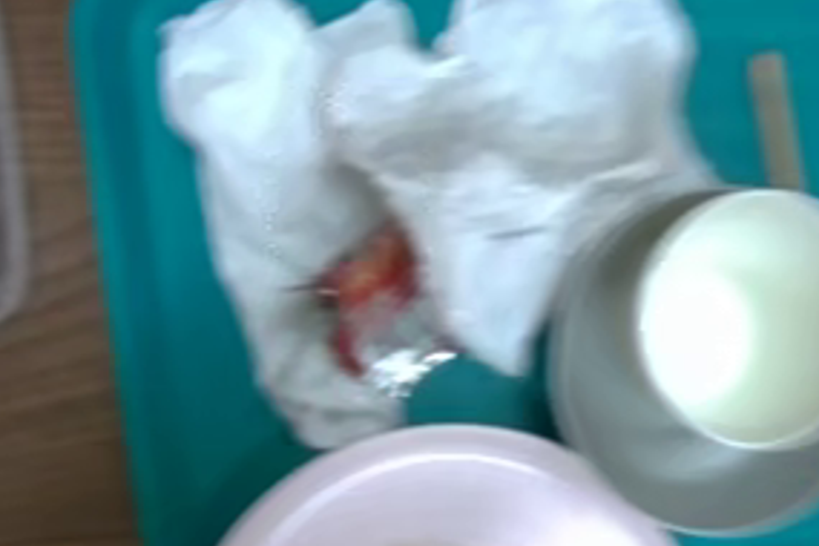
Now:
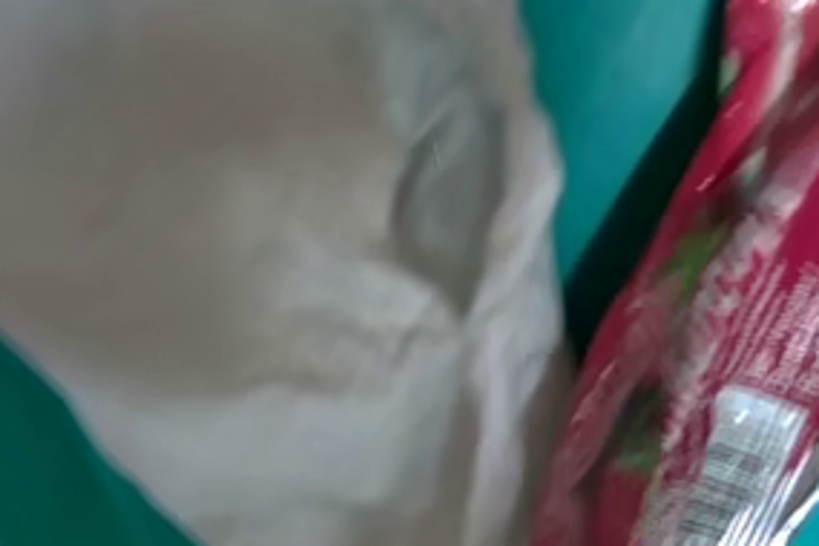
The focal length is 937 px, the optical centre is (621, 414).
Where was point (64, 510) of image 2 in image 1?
[151, 294]
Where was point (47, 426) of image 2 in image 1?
[154, 257]
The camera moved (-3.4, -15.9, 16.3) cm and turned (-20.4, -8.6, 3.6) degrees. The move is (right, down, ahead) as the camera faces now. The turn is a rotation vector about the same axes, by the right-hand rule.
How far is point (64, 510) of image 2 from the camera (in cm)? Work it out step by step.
Same point in image 1: (151, 294)
Lens distortion: small
Without the rotation = (151, 294) rotated by (20.4, 8.6, -3.6) degrees = (259, -28)
Shift in y = -28 − 510 = -538 px
Pixels from centre = -28 − 414 = -442 px
Depth = (focal length × move down − pixels from centre × move ahead) ÷ shift = (937 × (-15.9) − (-442) × 16.3) ÷ (-538) = (-14898.3 − (-7204.6)) ÷ (-538) = -7693.7 ÷ (-538) = 14.3 cm
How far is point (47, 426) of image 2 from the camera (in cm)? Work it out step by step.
Same point in image 1: (154, 257)
Lens distortion: small
Without the rotation = (154, 257) rotated by (20.4, 8.6, -3.6) degrees = (254, -72)
Shift in y = -72 − 426 = -498 px
Pixels from centre = -72 − 414 = -486 px
Depth = (focal length × move down − pixels from centre × move ahead) ÷ shift = (937 × (-15.9) − (-486) × 16.3) ÷ (-498) = (-14898.3 − (-7921.8)) ÷ (-498) = -6976.5 ÷ (-498) = 14.0 cm
